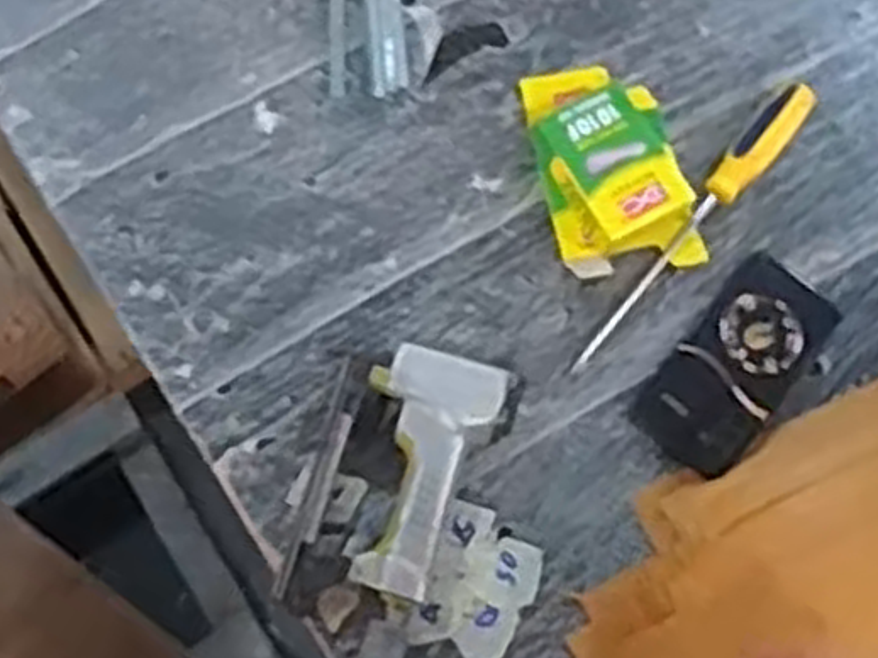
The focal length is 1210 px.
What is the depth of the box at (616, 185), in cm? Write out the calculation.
Edges: (556, 72), (610, 274)
Actual size across the line of sight ≈ 16.1 cm
Apparent size = √((610 − 556)² + (274 − 72)²) = 209 px
Distance from the camera = focal length × actual size ÷ apparent size = 1210 × 16.1 ÷ 209 = 93.2 cm
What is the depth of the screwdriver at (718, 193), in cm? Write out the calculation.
Edges: (815, 98), (571, 366)
Actual size across the line of sight ≈ 27.4 cm
Apparent size = √((815 − 571)² + (366 − 98)²) = 362 px
Distance from the camera = focal length × actual size ÷ apparent size = 1210 × 27.4 ÷ 362 = 91.6 cm
